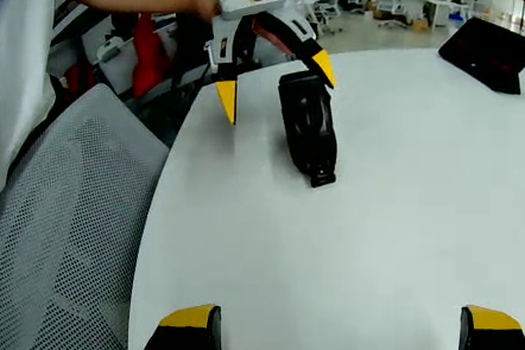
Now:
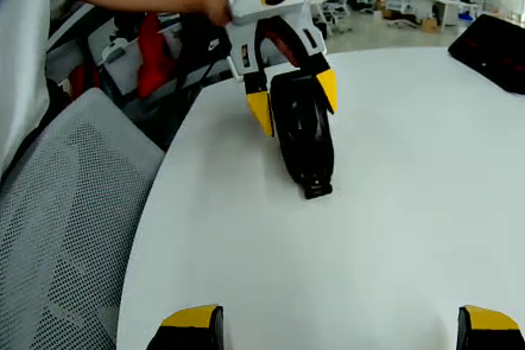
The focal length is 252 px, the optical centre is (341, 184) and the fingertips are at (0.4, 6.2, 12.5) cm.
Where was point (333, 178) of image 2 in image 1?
[335, 170]
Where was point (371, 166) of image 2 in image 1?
[369, 160]
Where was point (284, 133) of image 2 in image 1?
[291, 127]
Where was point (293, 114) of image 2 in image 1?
[302, 110]
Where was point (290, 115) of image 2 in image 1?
[298, 111]
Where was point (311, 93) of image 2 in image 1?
[318, 90]
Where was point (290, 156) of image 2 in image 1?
[295, 147]
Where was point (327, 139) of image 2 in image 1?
[331, 133]
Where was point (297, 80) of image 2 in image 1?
[305, 79]
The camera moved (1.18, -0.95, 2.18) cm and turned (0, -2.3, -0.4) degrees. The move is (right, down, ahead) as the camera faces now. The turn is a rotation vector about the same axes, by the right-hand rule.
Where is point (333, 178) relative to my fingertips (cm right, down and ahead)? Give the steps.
In image 1: (335, 170)
Lens distortion: small
Corrected for the turn = (335, 170) rotated by (0, 2.3, 0.4) degrees = (345, 170)
Parallax in x = 345 − 333 = 12 px
Pixels from centre = 345 − 341 = 4 px
Depth = (focal length × move right − pixels from centre × move ahead) / parallax = (252 × 1.18 − 4 × 2.18) / 12 = (297.36 − 8.72) / 12 = 288.64 / 12 = 24.1 cm
Right of the camera = (x − centre x) × depth / focal length = (333 − 341) × 24.1 / 252 = -0.8 cm
Down from the camera = (y − centre y) × depth / focal length = (178 − 184) × 24.1 / 252 = -0.6 cm
Offset = (right, down, depth) − fingertips = (-0.8, -0.6, 24.1) − (0.4, 6.2, 12.5) = (-1.2, -6.8, 11.6) cm
Between the fingers? no
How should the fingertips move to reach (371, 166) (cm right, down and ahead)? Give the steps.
In image 1: (369, 160)
Lens distortion: small
Corrected for the turn = (369, 160) rotated by (0, 2.3, 0.4) degrees = (379, 160)
Parallax in x = 379 − 371 = 8 px, too small to triangulate
Depth ≈ 24.1 cm
Right of the camera = (x − centre x) × depth / focal length = (371 − 341) × 24.1 / 252 = 2.9 cm
Down from the camera = (y − centre y) × depth / focal length = (166 − 184) × 24.1 / 252 = -1.7 cm
Offset = (right, down, depth) − fingertips = (2.9, -1.7, 24.1) − (0.4, 6.2, 12.5) = (2.5, -7.9, 11.6) cm
Between the fingers? no
